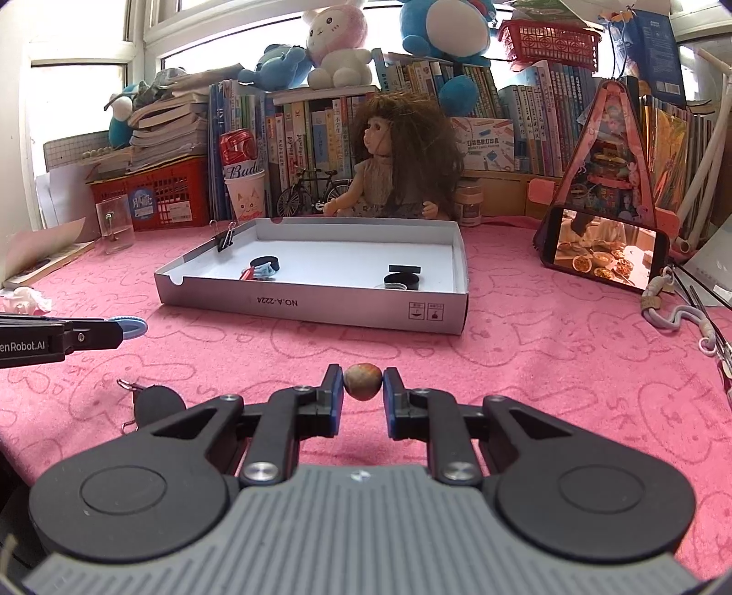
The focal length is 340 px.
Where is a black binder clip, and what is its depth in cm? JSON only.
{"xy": [156, 405], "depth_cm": 16.1}
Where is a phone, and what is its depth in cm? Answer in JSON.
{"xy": [604, 254], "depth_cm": 33.0}
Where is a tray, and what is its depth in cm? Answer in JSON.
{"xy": [320, 308], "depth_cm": 27.2}
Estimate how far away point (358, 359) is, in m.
0.236
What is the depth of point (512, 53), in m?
0.525
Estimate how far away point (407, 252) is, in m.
0.428
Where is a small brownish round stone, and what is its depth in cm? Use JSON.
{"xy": [363, 381], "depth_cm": 12.8}
